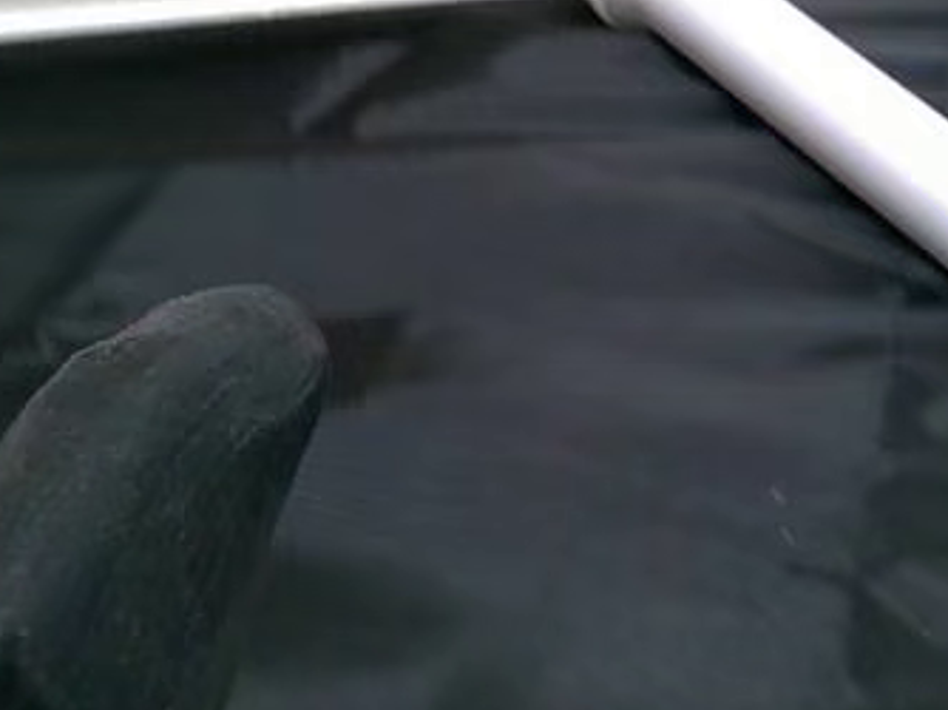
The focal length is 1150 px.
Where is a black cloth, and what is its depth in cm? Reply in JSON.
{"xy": [682, 589], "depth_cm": 22.2}
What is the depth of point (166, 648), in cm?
7.0
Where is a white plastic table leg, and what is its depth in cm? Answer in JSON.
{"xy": [884, 143], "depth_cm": 33.0}
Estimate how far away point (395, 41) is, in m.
0.411
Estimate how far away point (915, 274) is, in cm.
31.1
